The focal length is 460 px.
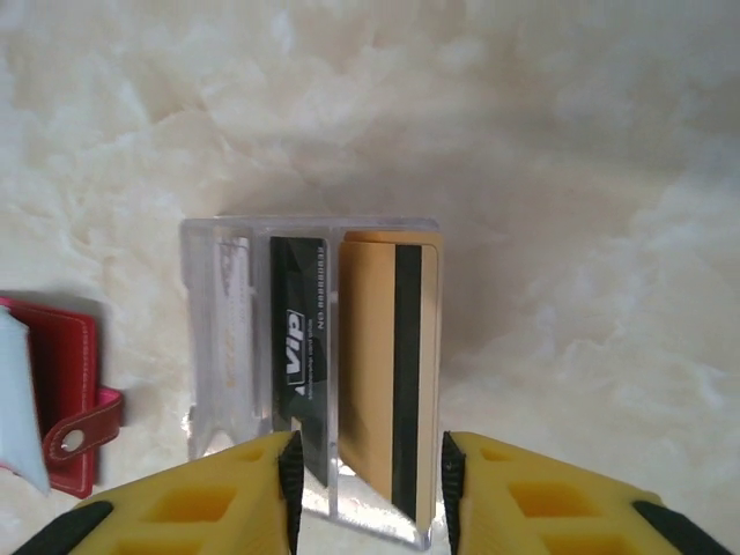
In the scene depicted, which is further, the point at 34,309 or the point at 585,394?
the point at 34,309

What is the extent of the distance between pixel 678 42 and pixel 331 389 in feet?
0.573

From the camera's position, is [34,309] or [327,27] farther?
[34,309]

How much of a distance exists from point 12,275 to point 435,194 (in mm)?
243

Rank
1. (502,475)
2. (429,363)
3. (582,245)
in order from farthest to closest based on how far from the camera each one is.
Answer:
(582,245) → (429,363) → (502,475)

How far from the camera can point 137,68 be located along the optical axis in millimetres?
221

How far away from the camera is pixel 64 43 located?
0.231 metres

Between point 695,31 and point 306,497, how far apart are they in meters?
0.216

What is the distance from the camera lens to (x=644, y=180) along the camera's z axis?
170 mm

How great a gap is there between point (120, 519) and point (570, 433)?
173 millimetres

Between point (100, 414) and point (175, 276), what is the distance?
7.9 cm

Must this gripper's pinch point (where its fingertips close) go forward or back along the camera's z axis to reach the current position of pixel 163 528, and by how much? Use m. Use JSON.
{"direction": "back", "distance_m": 0.035}

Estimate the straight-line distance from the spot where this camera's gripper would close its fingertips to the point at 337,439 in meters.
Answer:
0.066

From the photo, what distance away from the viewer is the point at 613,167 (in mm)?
172

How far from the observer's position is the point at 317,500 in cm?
15.9

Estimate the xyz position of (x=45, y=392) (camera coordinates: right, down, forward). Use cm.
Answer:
(-18.0, 6.1, 25.0)

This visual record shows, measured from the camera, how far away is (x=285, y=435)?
88 millimetres

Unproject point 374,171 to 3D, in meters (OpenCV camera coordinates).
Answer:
(0.002, -0.048, 0.196)

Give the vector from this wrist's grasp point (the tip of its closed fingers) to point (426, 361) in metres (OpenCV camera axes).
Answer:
(0.016, -0.012, 0.040)

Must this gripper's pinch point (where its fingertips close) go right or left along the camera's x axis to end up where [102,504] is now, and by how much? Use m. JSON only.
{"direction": "left", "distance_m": 0.038}

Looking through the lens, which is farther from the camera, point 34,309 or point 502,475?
point 34,309

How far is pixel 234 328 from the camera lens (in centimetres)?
18.4

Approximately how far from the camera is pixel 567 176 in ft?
0.579

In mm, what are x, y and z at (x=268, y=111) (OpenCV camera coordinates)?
(-46, -78, 206)

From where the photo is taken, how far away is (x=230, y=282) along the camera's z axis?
7.29 inches

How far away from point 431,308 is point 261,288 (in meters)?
0.073

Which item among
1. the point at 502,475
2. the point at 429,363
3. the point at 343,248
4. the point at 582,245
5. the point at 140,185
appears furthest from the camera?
the point at 140,185
